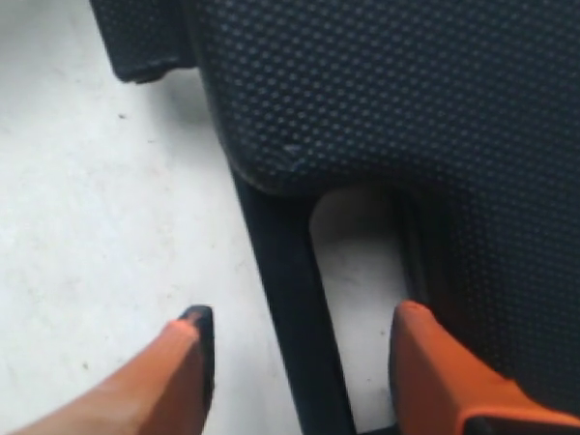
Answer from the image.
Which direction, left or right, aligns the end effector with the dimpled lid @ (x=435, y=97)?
right

